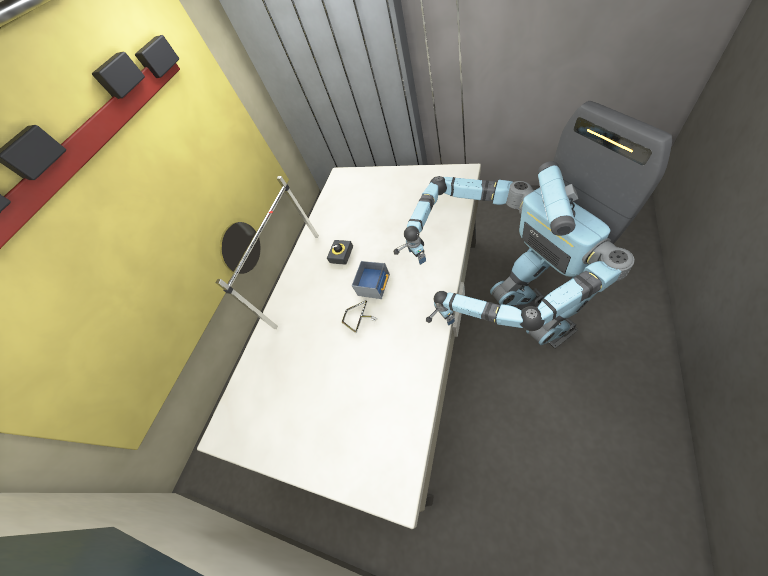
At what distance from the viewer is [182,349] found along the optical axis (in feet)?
7.811

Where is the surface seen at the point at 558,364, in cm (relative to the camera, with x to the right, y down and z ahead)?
(123.0, 53.9, 230.3)

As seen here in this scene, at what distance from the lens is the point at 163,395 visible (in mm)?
2279

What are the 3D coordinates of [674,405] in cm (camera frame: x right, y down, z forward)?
(179.3, 72.5, 201.7)

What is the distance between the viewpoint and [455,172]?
7.683 ft

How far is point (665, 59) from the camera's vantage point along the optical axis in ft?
6.949

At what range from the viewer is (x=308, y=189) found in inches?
148.49

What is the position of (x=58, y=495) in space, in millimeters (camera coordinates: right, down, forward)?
(-1685, 1074, 1691)

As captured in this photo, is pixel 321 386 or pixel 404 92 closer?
pixel 321 386

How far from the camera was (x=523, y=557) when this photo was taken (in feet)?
5.996

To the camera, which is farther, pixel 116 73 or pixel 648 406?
pixel 648 406

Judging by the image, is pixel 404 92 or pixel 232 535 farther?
pixel 404 92

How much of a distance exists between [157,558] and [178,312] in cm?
145.3

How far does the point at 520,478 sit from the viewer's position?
6.619ft

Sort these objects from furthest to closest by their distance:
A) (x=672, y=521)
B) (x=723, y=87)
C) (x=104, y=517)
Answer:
(x=723, y=87) > (x=672, y=521) > (x=104, y=517)

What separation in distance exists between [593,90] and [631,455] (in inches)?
97.23

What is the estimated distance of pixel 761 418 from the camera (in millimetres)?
1440

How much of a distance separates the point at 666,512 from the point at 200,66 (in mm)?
3991

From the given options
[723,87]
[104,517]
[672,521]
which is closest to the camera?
[104,517]

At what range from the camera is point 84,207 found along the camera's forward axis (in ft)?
5.744

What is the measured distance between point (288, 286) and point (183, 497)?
5.625ft

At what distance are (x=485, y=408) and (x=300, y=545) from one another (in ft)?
4.859

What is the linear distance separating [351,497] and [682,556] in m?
1.757
